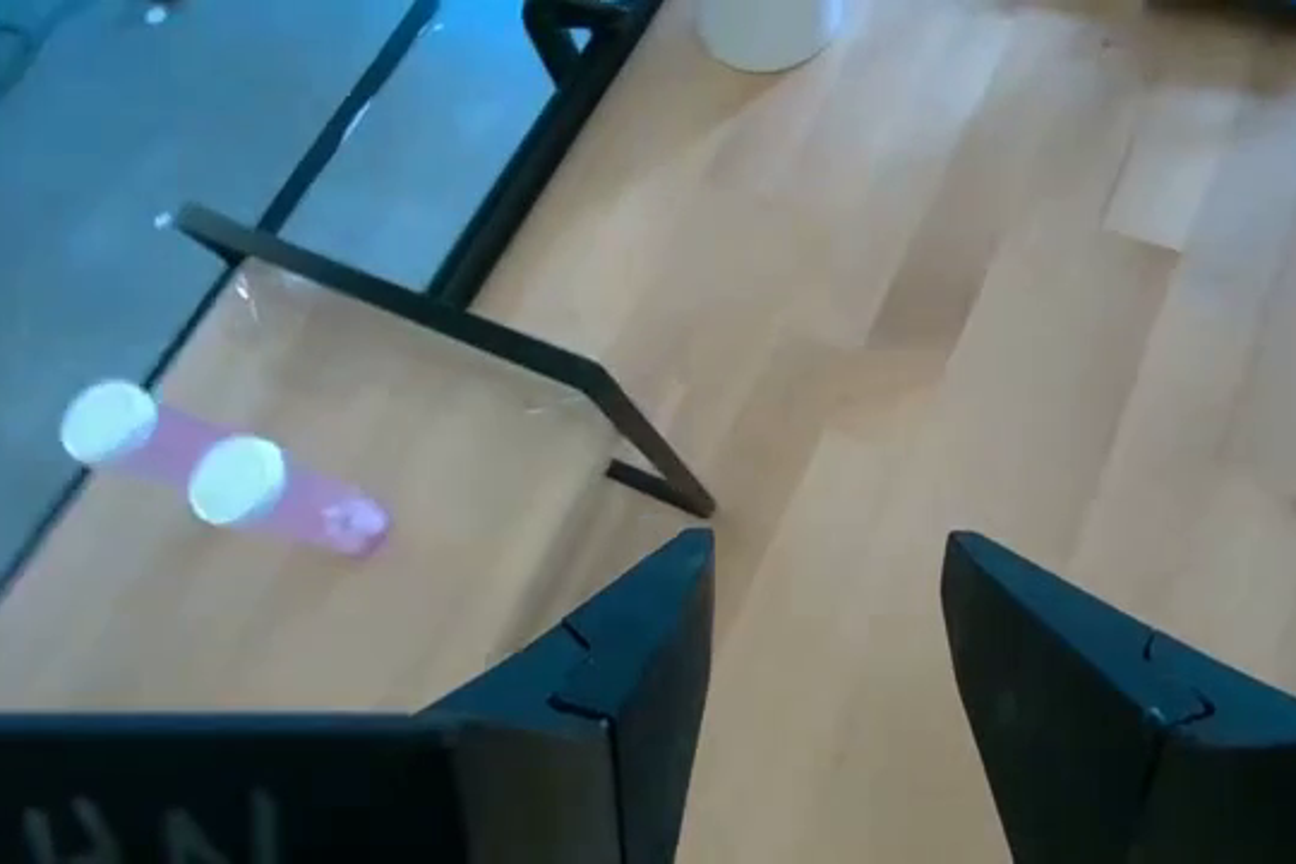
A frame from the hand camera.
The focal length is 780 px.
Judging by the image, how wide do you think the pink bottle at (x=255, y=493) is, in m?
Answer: 0.024 m, roughly.
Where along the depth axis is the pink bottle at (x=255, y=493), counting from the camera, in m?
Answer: Maybe 0.225 m.
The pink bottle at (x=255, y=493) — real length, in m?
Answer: About 0.063 m, I think.
